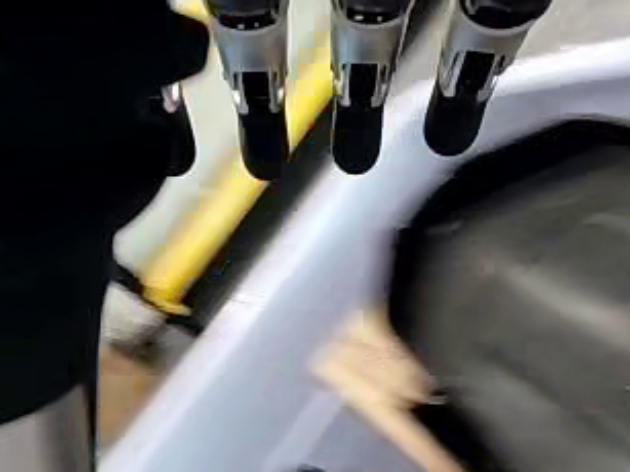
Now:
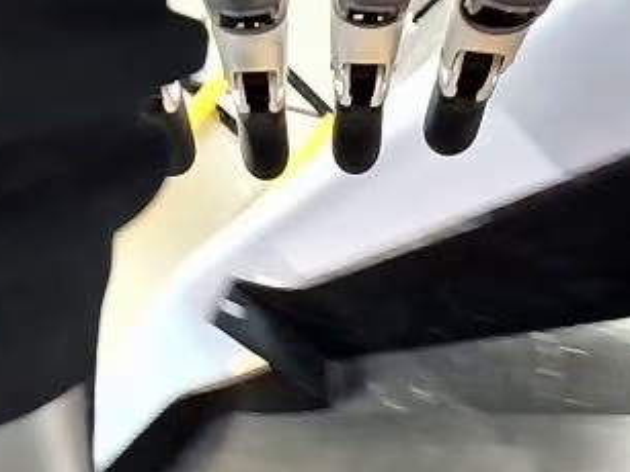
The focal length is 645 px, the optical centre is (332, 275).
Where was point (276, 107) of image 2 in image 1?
on the gripper
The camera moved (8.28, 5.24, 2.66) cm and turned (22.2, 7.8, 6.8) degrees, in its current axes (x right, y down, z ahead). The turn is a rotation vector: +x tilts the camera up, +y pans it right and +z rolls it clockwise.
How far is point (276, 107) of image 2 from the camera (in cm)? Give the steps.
In image 1: it moves with the camera, so can't triangulate
Depth by eye ≈ 16.3 cm
